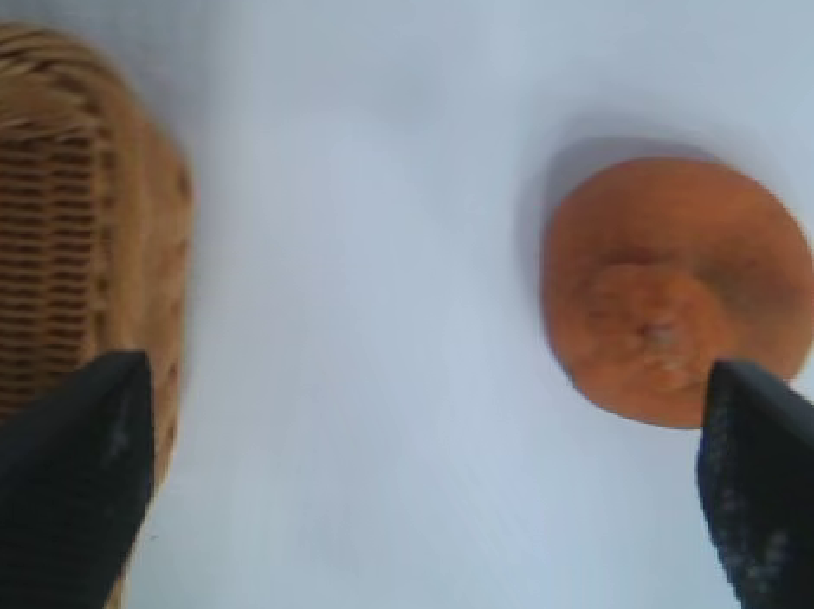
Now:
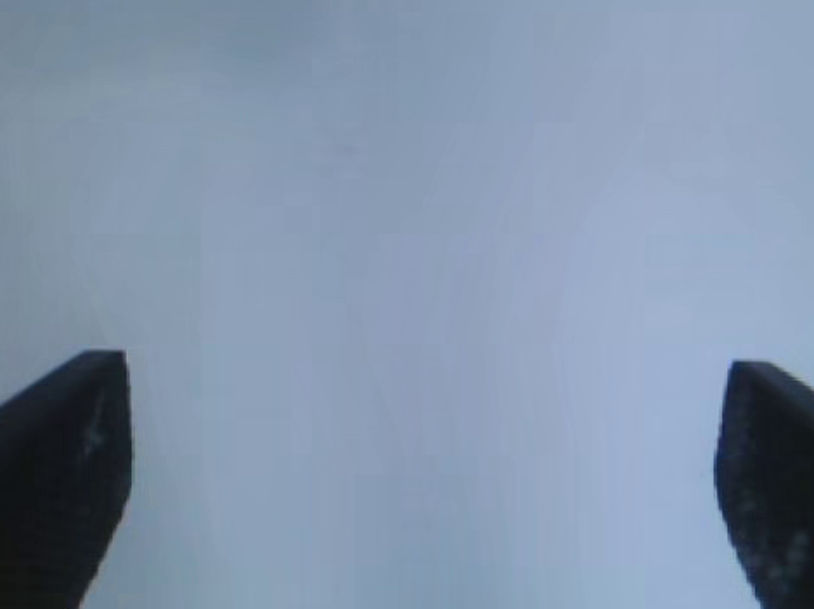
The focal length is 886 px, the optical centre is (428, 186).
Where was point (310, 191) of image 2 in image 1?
[558, 9]
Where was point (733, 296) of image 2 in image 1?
out of view
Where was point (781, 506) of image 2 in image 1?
on the gripper
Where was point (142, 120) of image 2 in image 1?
out of view
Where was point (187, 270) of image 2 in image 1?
[430, 88]
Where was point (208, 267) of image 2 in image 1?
[450, 85]
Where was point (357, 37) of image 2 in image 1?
out of view
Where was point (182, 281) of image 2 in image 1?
[424, 98]
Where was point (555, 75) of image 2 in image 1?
out of view
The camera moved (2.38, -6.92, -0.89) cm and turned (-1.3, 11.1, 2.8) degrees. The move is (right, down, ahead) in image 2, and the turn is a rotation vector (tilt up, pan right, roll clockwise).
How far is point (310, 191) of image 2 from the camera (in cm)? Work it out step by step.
Match in image 1: (558, 9)
Lens distortion: small
Without the rotation = (558, 9) rotated by (1.3, -11.1, -2.8) degrees = (376, -12)
Parallax in y = -12 - 191 = -203 px
Pixels from centre = -12 - 186 = -198 px
Depth = (focal length * move down - pixels from centre * move ahead) / parallax = (886 * (-6.92) - (-198) * (-0.89)) / (-203) = (-6131.12 - 176.22) / (-203) = -6307.34 / (-203) = 31.1 cm
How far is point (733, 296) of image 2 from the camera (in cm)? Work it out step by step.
Match in image 1: out of view, so can't triangulate
Depth ≈ 32.0 cm
